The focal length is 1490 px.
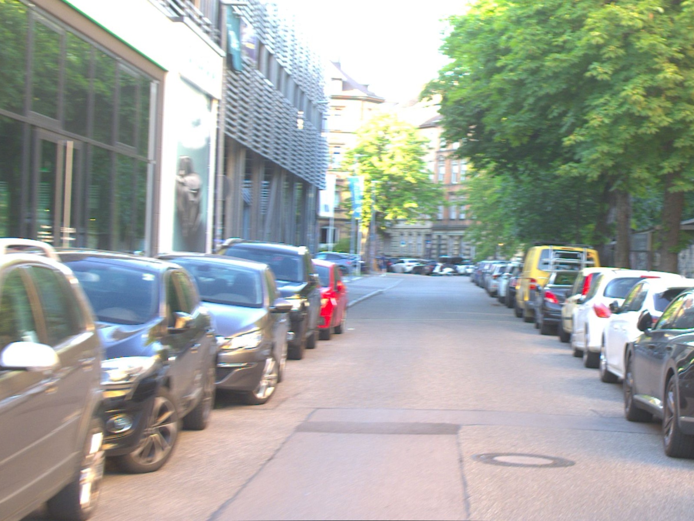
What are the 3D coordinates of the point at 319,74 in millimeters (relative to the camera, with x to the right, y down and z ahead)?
(-1075, -7055, 56661)

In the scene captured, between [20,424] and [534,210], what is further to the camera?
[534,210]

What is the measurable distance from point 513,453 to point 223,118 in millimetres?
22607

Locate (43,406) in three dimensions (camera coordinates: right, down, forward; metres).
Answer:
(-1.42, 0.67, 6.95)

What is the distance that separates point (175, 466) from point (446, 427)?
13.6 feet

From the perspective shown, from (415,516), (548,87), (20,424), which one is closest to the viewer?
(20,424)

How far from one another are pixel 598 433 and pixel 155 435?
524 centimetres

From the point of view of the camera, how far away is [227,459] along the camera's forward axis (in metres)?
11.3

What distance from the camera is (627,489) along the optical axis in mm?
10406

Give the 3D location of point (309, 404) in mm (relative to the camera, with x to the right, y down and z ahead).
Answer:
(-407, 1549, 16077)

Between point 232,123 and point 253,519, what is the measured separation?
27.7 metres

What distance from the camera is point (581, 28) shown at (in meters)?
33.7

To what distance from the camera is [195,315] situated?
11.9 meters

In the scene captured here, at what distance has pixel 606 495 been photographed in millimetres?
10095

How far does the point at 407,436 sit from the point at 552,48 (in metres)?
21.8

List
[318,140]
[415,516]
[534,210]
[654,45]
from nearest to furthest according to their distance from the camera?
[415,516] < [654,45] < [318,140] < [534,210]

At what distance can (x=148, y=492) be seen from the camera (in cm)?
989

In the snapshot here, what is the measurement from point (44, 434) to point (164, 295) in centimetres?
448

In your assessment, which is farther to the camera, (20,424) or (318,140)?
(318,140)

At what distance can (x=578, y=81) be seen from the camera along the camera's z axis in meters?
33.9

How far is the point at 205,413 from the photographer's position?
12684mm

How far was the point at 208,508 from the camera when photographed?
9175 mm
